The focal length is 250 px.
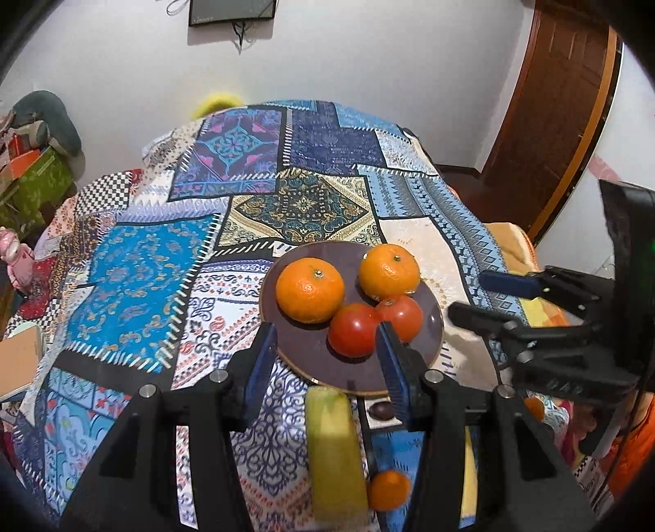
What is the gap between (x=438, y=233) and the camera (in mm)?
361

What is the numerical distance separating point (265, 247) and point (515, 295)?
264 millimetres

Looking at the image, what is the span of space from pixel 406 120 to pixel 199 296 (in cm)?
168.5

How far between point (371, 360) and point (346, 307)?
0.192 feet

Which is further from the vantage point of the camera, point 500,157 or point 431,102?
point 500,157

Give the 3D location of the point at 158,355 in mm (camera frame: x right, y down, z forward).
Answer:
(-161, 87, 186)

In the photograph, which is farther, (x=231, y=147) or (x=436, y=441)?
(x=231, y=147)

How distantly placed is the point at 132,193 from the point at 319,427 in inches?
31.60

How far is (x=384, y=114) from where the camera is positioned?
53.56 inches

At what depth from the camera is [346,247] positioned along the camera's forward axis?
0.316 metres

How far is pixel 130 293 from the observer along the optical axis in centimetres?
22.7

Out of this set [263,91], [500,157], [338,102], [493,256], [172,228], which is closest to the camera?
[493,256]

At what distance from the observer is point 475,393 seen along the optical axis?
0.217ft

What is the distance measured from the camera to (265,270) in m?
0.272

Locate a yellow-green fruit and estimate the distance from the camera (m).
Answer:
(334,450), 0.137 m

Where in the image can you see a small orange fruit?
(388,490)

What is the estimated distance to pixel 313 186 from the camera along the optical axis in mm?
396

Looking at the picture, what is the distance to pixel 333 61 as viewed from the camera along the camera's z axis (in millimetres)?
1016

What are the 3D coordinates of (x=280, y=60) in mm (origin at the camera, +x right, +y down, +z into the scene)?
(-243, -1011, 936)
